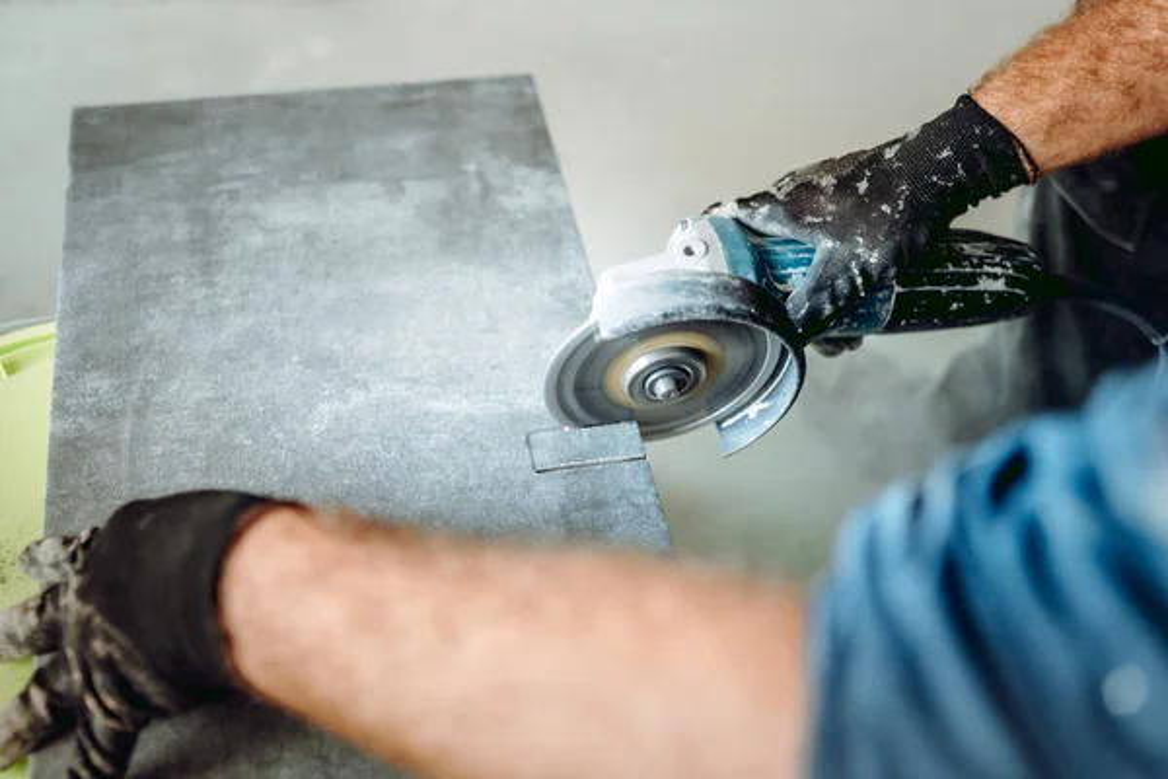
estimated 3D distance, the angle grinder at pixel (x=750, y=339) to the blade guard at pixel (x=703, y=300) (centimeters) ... 6
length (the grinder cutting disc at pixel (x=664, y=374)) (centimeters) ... 12
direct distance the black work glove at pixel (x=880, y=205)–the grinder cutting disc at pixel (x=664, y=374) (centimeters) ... 13
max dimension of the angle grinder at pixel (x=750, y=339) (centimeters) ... 29
